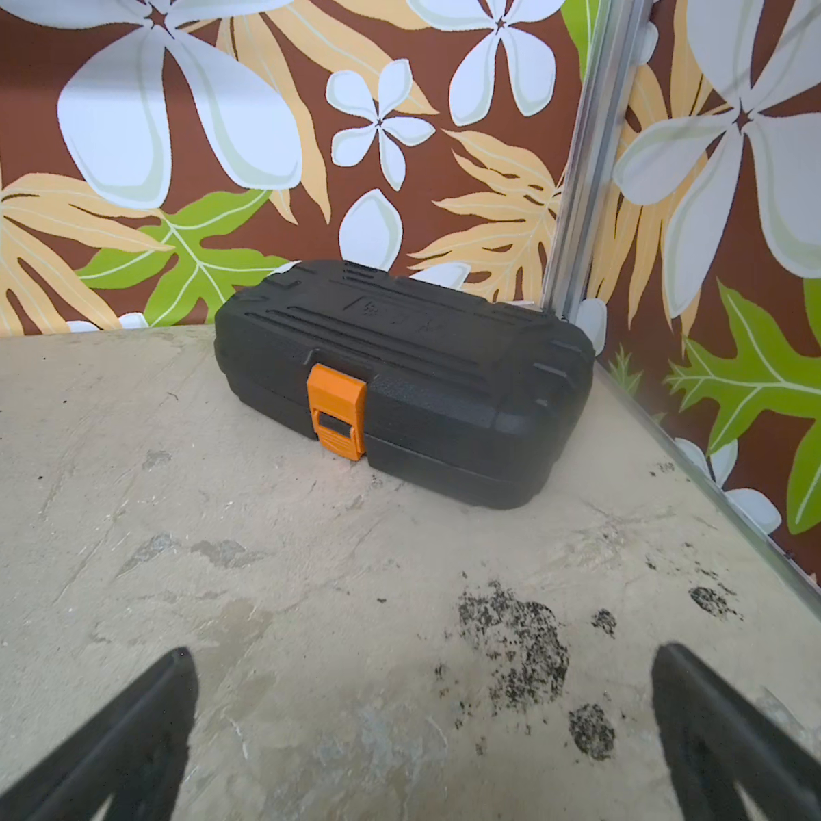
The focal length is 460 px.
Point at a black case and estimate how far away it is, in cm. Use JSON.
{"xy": [403, 383], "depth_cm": 25.3}
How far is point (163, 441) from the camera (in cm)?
30.8
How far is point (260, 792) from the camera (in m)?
0.17
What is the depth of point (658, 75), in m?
0.39
